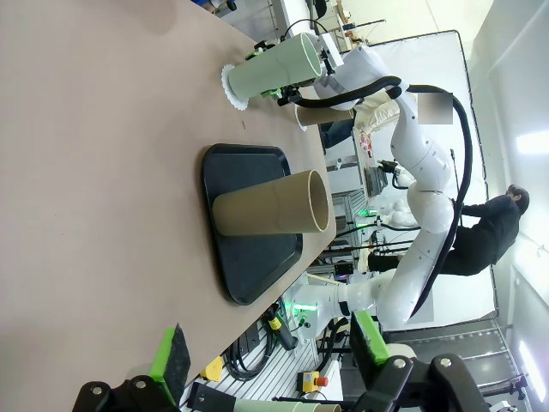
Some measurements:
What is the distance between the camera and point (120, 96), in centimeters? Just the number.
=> 31.8
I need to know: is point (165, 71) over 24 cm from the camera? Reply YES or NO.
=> YES.
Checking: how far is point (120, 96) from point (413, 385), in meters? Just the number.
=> 0.375
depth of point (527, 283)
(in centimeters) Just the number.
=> 260.5
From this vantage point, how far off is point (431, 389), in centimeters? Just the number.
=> 9.0
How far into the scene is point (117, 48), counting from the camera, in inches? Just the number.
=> 12.3
